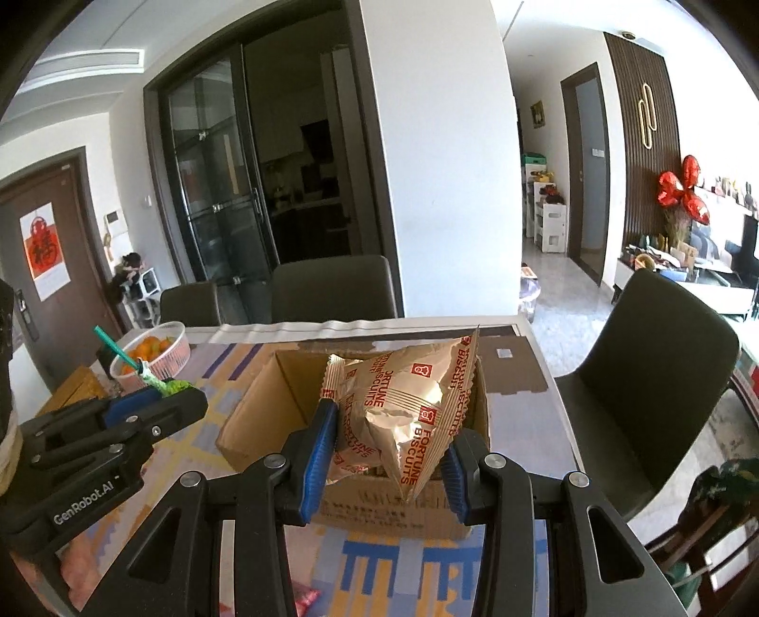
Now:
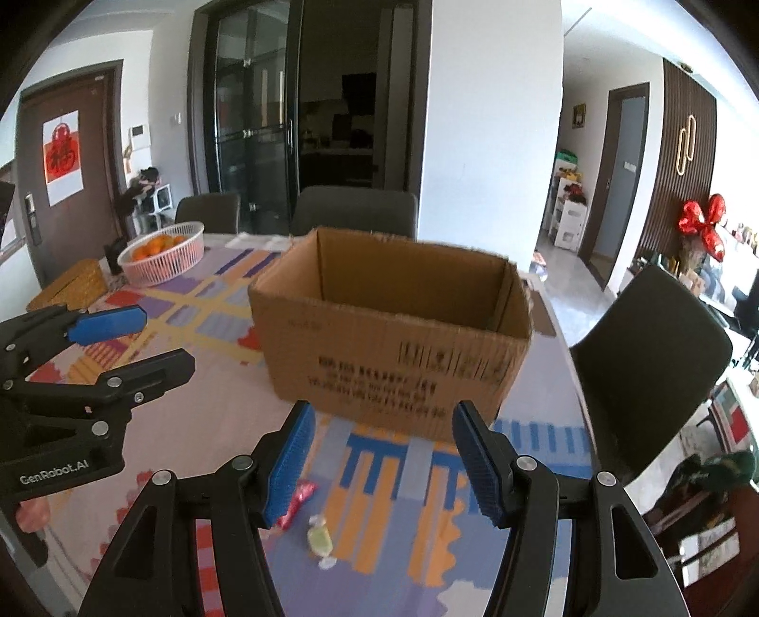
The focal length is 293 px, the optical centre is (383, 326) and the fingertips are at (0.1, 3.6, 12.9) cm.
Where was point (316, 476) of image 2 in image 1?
[319, 582]
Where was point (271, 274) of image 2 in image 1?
[238, 413]
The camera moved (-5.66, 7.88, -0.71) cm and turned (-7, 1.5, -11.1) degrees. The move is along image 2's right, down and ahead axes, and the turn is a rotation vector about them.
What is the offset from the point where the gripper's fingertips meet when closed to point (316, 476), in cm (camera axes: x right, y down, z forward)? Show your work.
In image 1: (319, 582)
Lens distortion: too large to triangulate
Depth ≈ 24.8 cm
Right of the camera ≈ -6.4 cm
Down from the camera ≈ 14.3 cm
From the fingertips = (right, down, depth) - fingertips = (-6.4, 14.3, 24.8) - (0.1, 3.6, 12.9) = (-6.5, 10.7, 11.9) cm
Between the fingers? no
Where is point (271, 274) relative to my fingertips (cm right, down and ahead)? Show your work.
In image 1: (238, 413)
Lens distortion: too large to triangulate
Depth ≈ 25.9 cm
Right of the camera ≈ -10.6 cm
Down from the camera ≈ -5.0 cm
From the fingertips = (right, down, depth) - fingertips = (-10.6, -5.0, 25.9) - (0.1, 3.6, 12.9) = (-10.7, -8.6, 13.0) cm
Between the fingers? no
